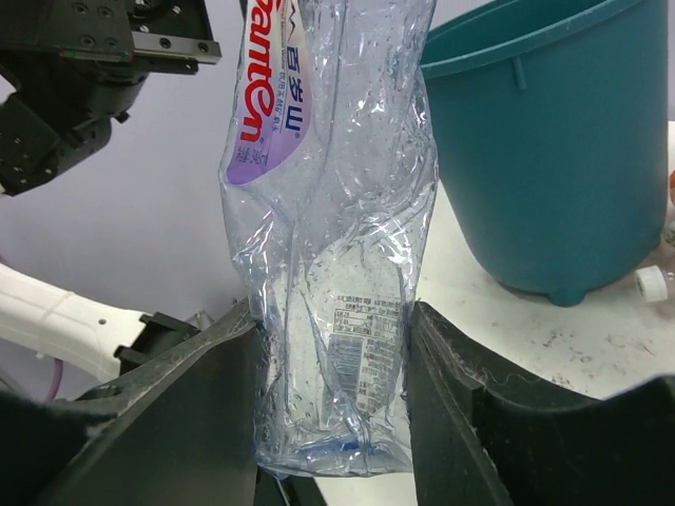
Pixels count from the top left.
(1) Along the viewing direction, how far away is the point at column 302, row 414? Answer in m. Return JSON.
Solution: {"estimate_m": 0.124}
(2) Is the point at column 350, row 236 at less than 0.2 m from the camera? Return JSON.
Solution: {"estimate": true}
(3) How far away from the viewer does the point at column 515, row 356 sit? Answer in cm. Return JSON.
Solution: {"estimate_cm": 43.8}
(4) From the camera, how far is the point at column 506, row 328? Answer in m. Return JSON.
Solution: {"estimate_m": 0.473}
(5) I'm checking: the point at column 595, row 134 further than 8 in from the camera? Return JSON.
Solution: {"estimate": true}
